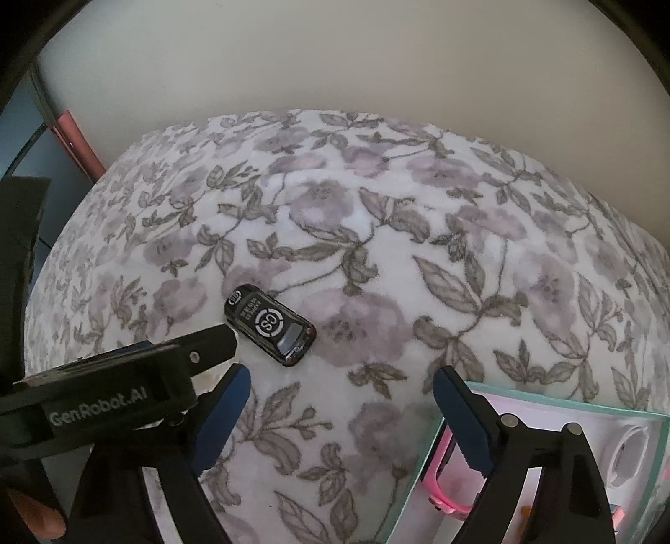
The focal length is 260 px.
(1) Let me check the distance from the surface at (482, 373) to the mint-edged box at pixel (537, 413).
Solution: Around 5.5 cm
(2) Let me check the distance from the surface at (289, 508) to the surface at (422, 227).
Solution: Around 22.7 cm
(3) Let me check the distance from the surface at (531, 263) to the surface at (518, 250).
Solution: Around 1.6 cm
(4) Let me check the distance from the surface at (204, 295) to the surface at (515, 391).
Solution: Around 23.6 cm
(5) Estimate how far from the lens the mint-edged box at pixel (537, 413) is.
Solution: Around 12.3 cm
